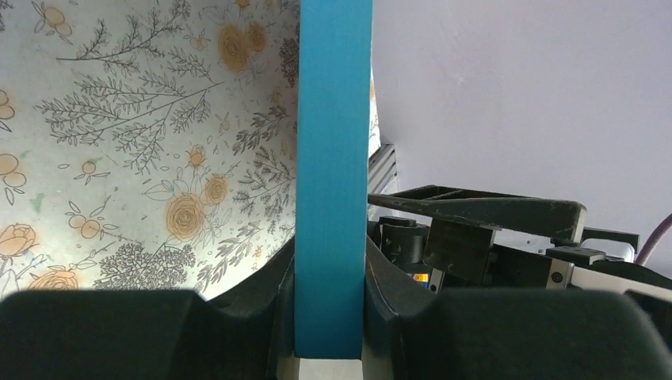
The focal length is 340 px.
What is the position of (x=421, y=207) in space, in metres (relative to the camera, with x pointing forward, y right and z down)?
(0.206, 0.051, 0.009)

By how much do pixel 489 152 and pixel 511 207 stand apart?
1.883ft

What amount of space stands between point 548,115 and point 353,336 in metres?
0.69

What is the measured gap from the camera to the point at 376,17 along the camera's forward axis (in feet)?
2.23

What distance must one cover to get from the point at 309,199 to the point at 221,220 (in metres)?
0.26

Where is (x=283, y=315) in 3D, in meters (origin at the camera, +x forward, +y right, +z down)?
(0.083, -0.013, 0.030)

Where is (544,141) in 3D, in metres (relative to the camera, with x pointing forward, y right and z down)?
(0.660, 0.404, -0.102)

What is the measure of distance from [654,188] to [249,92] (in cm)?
72.0

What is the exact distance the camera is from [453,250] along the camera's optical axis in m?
0.24

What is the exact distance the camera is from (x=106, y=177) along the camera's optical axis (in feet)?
0.78

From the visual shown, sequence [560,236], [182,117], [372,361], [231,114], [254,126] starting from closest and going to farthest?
1. [372,361]
2. [560,236]
3. [182,117]
4. [231,114]
5. [254,126]

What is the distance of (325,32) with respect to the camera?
0.312ft

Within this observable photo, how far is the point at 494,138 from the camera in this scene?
0.70 metres

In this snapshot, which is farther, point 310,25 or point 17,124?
point 17,124

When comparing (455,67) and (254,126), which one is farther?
(455,67)

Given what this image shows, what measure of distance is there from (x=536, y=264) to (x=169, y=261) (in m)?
0.28

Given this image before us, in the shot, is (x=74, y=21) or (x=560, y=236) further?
(x=74, y=21)

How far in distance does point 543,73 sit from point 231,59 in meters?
0.56

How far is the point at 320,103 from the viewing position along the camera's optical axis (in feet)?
0.32

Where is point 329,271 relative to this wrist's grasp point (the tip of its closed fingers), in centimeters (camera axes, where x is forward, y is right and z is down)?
(-4.8, 0.0, 0.5)

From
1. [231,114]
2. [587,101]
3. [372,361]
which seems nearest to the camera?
[372,361]

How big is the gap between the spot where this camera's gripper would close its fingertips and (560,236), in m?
0.12

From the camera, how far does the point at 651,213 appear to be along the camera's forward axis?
0.63m

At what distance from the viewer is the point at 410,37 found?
67.5 cm

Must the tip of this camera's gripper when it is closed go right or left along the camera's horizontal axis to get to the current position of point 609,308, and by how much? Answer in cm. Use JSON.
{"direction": "right", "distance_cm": 2.9}

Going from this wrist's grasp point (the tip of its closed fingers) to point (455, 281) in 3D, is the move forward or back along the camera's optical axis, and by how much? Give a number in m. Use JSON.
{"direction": "forward", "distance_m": 0.096}

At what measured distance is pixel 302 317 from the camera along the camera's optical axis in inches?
4.00
